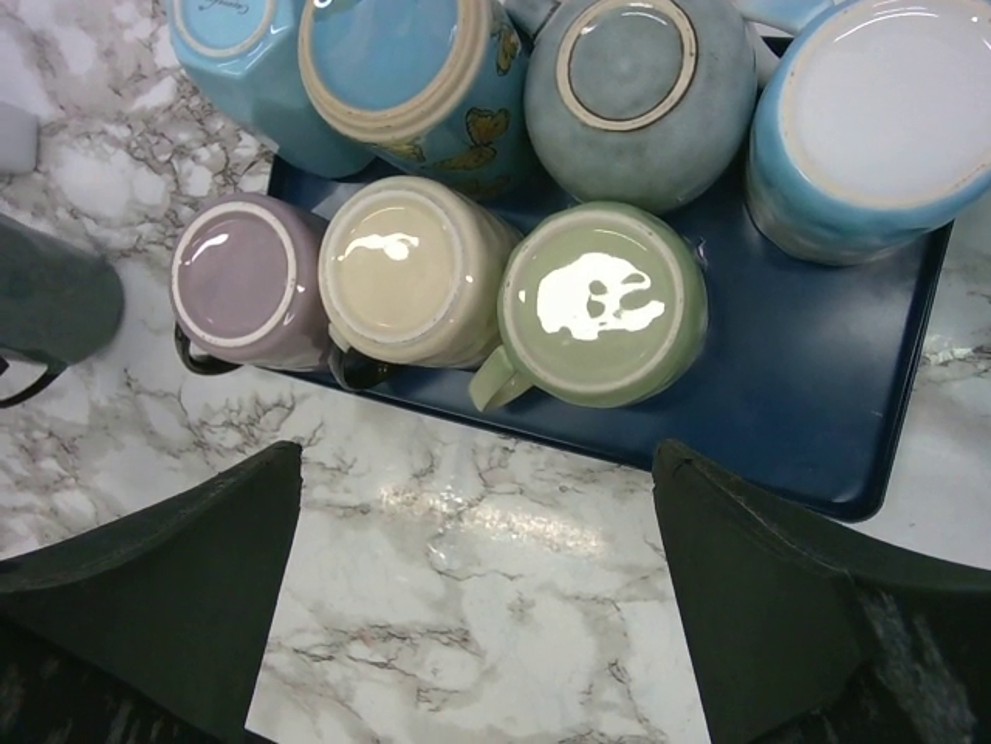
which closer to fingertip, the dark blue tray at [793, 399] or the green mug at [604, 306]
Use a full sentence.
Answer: Between the dark blue tray and the green mug at [604, 306], the closer to the fingers is the green mug.
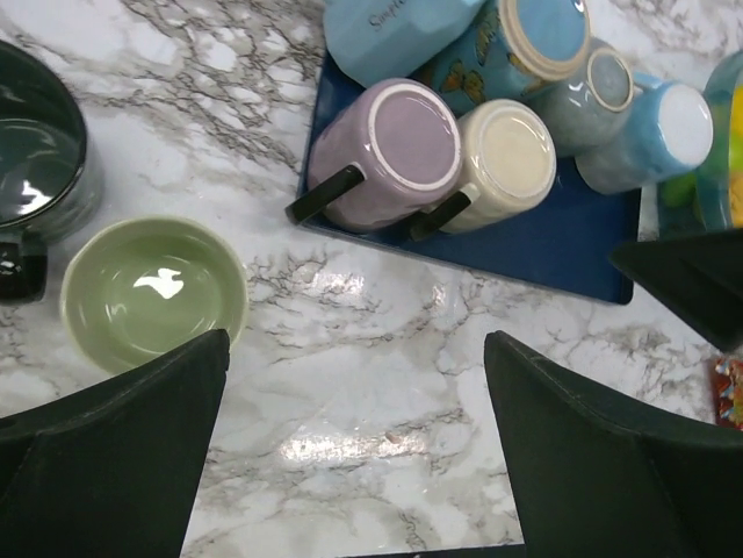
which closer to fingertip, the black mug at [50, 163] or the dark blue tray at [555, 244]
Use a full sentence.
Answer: Between the black mug at [50, 163] and the dark blue tray, the closer to the fingers is the black mug.
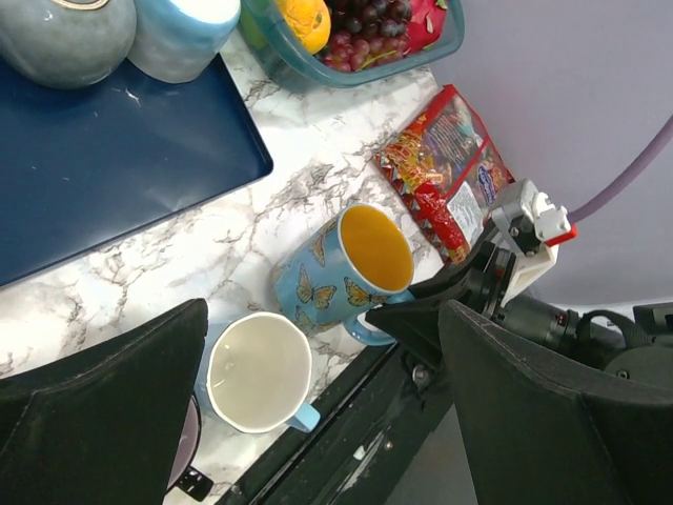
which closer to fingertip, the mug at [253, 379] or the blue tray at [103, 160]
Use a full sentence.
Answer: Between the mug at [253, 379] and the blue tray, the closer to the fingers is the mug.
